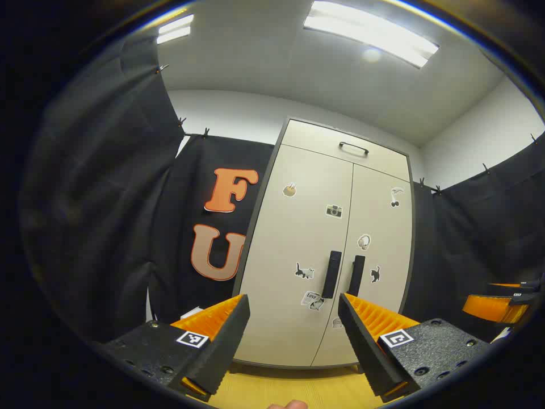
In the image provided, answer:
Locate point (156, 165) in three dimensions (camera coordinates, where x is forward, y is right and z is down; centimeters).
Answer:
(86.3, -66.9, -24.9)

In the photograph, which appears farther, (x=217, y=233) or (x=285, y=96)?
(x=285, y=96)

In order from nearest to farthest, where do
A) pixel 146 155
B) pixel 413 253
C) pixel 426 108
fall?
pixel 413 253 → pixel 146 155 → pixel 426 108

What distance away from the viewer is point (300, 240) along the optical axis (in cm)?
46.7

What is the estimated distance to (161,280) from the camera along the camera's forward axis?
0.825m

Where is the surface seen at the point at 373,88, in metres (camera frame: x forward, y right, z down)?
(1.723, 1.305, -1.837)

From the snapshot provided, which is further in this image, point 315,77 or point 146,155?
point 315,77

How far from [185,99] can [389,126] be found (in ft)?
11.157

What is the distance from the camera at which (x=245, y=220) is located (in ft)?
3.139

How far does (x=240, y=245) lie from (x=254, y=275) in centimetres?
50.0

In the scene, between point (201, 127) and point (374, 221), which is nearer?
point (374, 221)

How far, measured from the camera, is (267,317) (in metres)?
0.388

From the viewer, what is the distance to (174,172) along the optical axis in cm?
102.5

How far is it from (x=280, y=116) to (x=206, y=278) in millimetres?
2312

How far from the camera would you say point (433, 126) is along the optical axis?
5.920 feet

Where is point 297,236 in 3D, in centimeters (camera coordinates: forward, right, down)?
(47.1, 6.4, 9.5)

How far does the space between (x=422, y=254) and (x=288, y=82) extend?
2798 millimetres

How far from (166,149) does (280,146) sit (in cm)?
79.3

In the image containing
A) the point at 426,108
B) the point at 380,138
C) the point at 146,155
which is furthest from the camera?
the point at 380,138

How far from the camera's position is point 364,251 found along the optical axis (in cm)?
46.0

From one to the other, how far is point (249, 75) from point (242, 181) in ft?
7.484

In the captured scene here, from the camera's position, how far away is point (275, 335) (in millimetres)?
369

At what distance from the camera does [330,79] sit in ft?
6.022
